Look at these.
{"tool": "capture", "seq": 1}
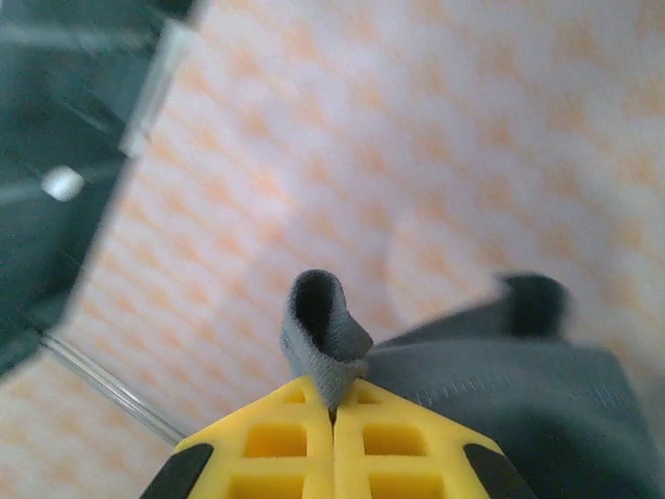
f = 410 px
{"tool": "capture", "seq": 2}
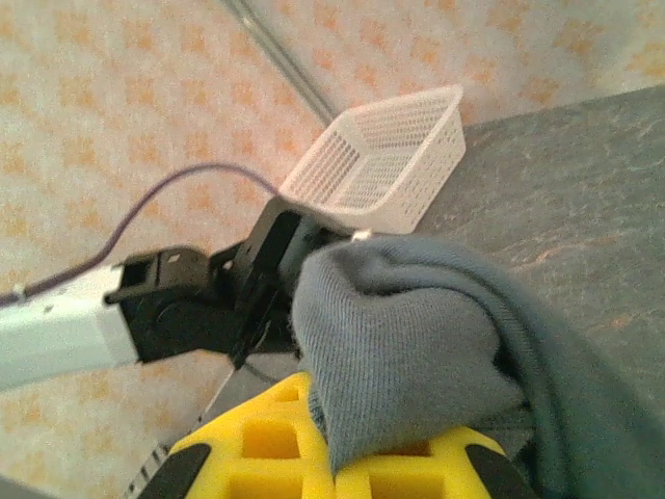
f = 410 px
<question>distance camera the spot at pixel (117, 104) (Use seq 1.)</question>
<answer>Estimated at 2677 millimeters.</answer>
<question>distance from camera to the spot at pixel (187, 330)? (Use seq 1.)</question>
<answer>Roughly 853 millimeters from the viewpoint.</answer>
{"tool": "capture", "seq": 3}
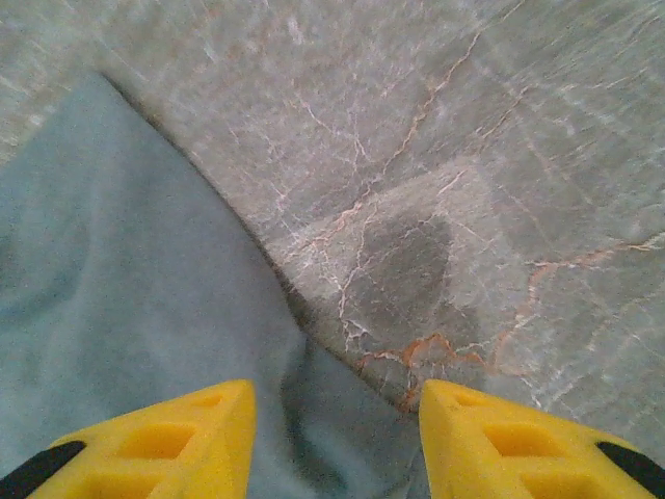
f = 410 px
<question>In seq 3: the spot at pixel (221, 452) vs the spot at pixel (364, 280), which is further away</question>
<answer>The spot at pixel (364, 280) is deeper.</answer>
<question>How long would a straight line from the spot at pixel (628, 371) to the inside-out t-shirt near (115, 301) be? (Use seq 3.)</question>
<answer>Roughly 179 millimeters in a straight line.</answer>
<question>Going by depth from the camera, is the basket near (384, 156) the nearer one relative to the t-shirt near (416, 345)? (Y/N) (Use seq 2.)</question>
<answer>N.</answer>
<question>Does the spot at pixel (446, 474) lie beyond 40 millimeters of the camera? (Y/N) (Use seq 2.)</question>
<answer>Y.</answer>
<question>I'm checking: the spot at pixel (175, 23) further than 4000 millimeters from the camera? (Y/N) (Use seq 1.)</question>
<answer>N.</answer>
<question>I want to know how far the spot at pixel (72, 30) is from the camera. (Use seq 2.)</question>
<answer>614 millimeters or so.</answer>
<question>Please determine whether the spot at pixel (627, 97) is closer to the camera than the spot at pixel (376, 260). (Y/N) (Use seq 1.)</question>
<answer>Y.</answer>
